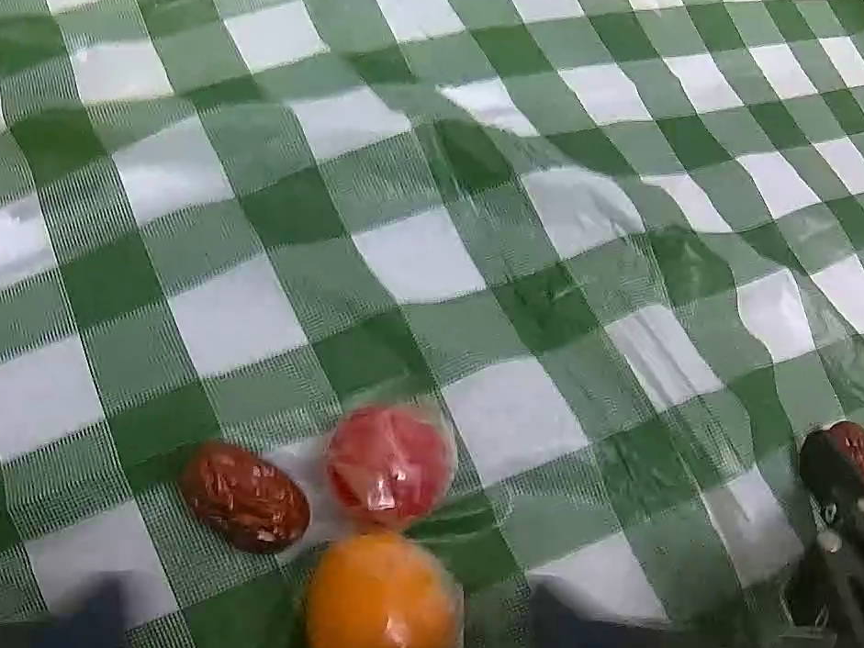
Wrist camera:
> the wrapped red fruit at 390,463, width
Use a full sentence.
The wrapped red fruit at 390,463 is approximately 0.034 m in width.
> To grasp the dark red date at 245,497, what opening width is needed? Use a full sentence.
A gripper closing on the dark red date at 245,497 needs an opening of about 0.023 m.
> Can u tell how long the dark red date at 245,497 is
Use a full sentence.
In real life, the dark red date at 245,497 is about 0.035 m long.
> How far is the wrapped orange fruit at 383,616 from where the picture was taken? Use a full sentence.
Measured from the camera, the wrapped orange fruit at 383,616 is 0.144 m away.
